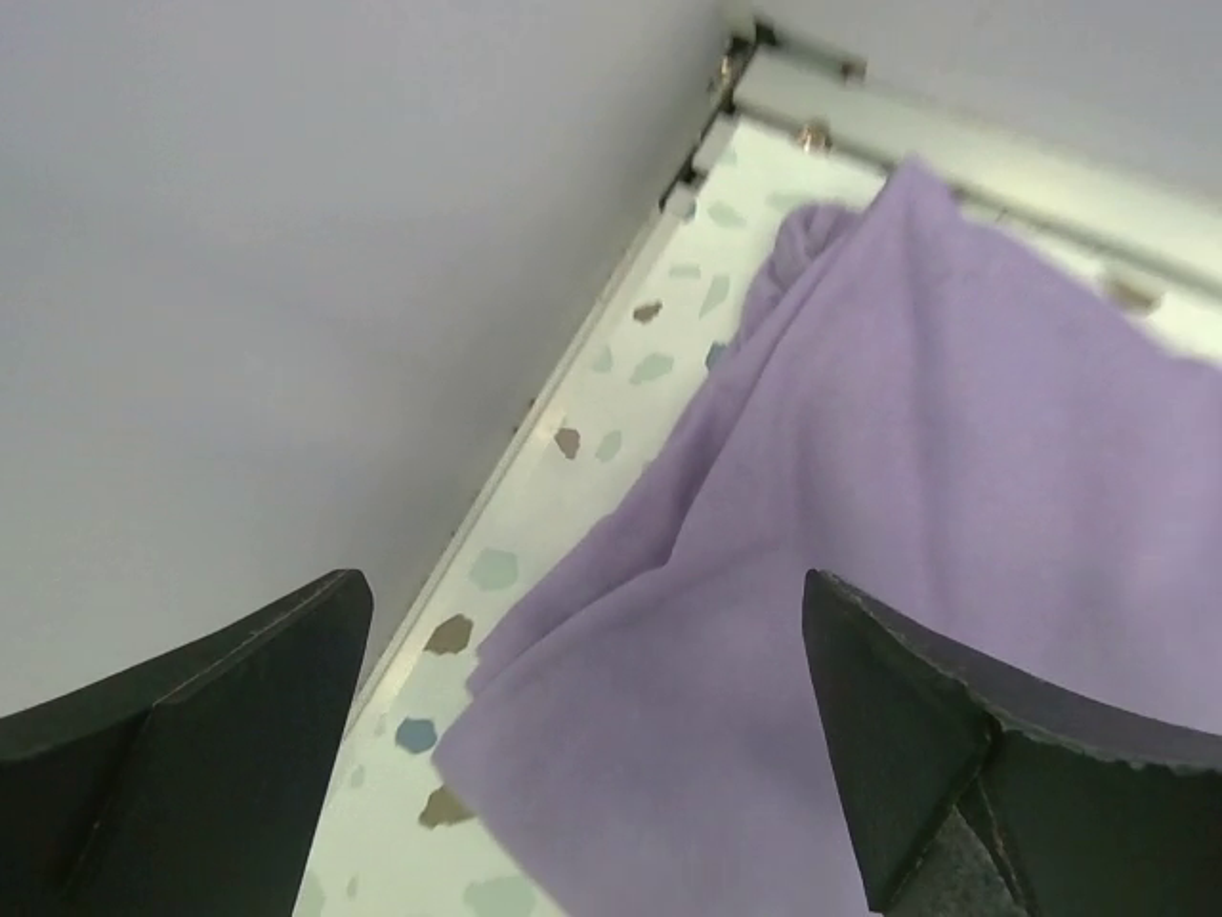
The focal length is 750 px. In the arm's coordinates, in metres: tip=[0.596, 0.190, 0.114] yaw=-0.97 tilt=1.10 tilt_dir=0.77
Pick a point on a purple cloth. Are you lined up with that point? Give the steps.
Purple cloth: pixel (930, 421)
Where the gripper would land if it went straight down: (676, 605)
Offset right in the image ≈ 0.077 m
Offset up in the image ≈ 0.051 m
Image right, in the arm's axes = (cos(yaw), sin(yaw)) = (cos(-0.97), sin(-0.97)) = (0.565, -0.825)
Image up, in the arm's axes = (-sin(yaw), cos(yaw)) = (0.825, 0.565)
Move = offset right * image right + offset up * image up = 0.077 * (0.565, -0.825) + 0.051 * (0.825, 0.565) = (0.086, -0.035) m
Goal = tip + move = (0.596, 0.190) + (0.086, -0.035) = (0.682, 0.155) m
Distance to move = sqrt(0.086^2 + (-0.035)^2) = 0.093 m
Lined up (within 0.02 m)? 0.093 >= 0.02, so no
